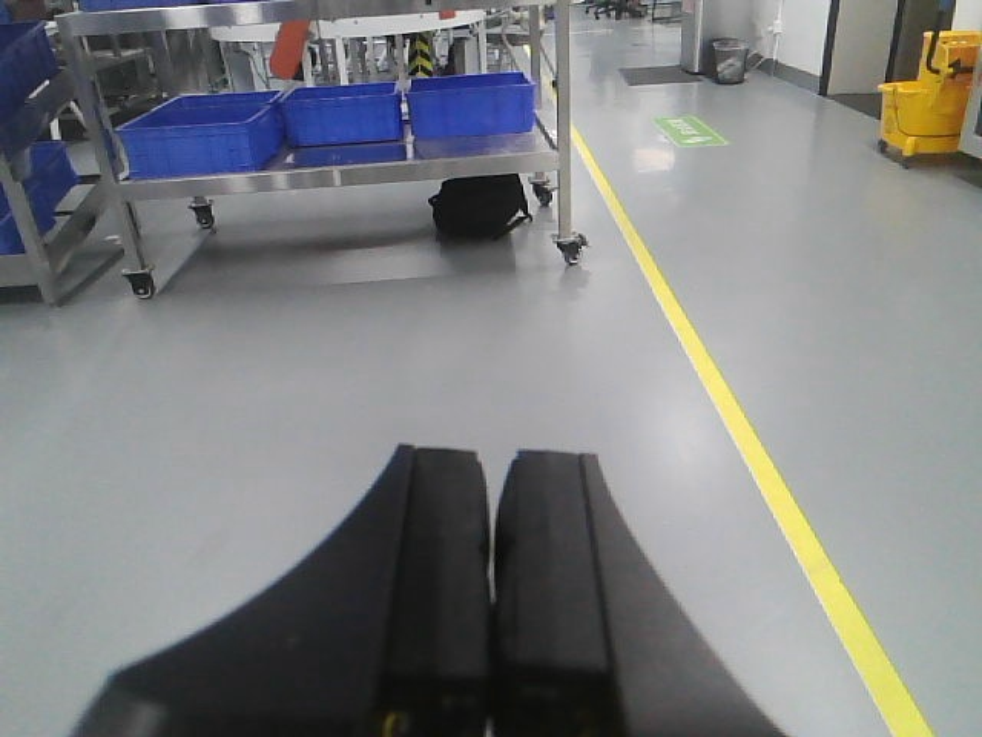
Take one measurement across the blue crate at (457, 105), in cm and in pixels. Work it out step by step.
Real size ≈ 42.5 cm
Edge pixels: (411, 109), (533, 101)
Apparent size = √((533 − 411)² + (109 − 101)²) = 122 px
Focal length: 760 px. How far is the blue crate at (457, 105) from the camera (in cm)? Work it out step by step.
Depth = focal length × real size / apparent size = 760 × 42.5 / 122 = 264.8 cm
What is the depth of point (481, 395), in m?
1.82
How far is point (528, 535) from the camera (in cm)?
9.7
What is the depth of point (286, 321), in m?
2.24
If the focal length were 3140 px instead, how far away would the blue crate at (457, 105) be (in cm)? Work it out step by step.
Depth = focal length × real size / apparent size = 3140 × 42.5 / 122 = 1093.9 cm
